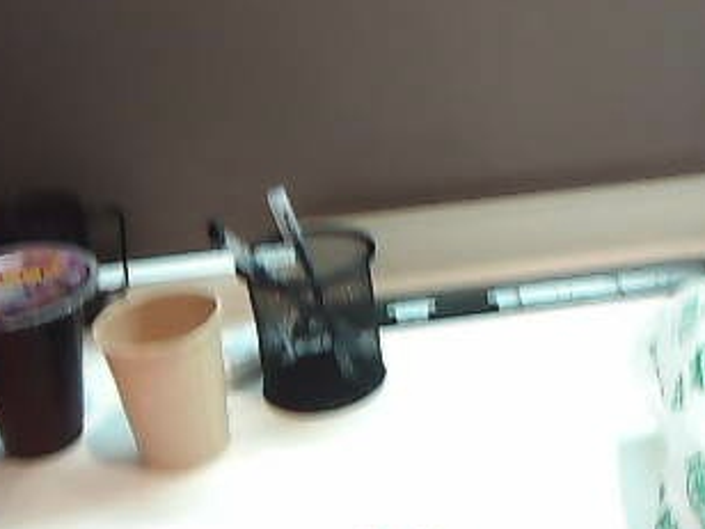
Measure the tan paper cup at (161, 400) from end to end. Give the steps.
Physical size ≈ 10.6 cm
Endpoints: (154, 291), (166, 467)
Apparent size = sqrt((166 - 154)^2 + (467 - 291)^2) = 176 px
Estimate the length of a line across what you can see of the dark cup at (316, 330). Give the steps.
Physical size ≈ 12.1 cm
Endpoints: (308, 234), (324, 409)
Apparent size = sqrt((324 - 308)^2 + (409 - 234)^2) = 176 px
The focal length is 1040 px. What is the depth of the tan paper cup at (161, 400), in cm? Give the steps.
Distance from the camera = focal length * physical size / apparent size = 1040 * 10.6 / 176 = 62.6 cm
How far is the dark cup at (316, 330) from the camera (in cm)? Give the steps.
Distance from the camera = focal length * physical size / apparent size = 1040 * 12.1 / 176 = 71.5 cm
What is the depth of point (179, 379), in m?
0.599
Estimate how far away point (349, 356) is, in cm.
68.5
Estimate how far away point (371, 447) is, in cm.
63.6
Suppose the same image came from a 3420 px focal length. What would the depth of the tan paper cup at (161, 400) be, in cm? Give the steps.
Distance from the camera = focal length * physical size / apparent size = 3420 * 10.6 / 176 = 206.0 cm
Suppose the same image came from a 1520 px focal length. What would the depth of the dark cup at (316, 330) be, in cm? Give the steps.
Distance from the camera = focal length * physical size / apparent size = 1520 * 12.1 / 176 = 104.5 cm
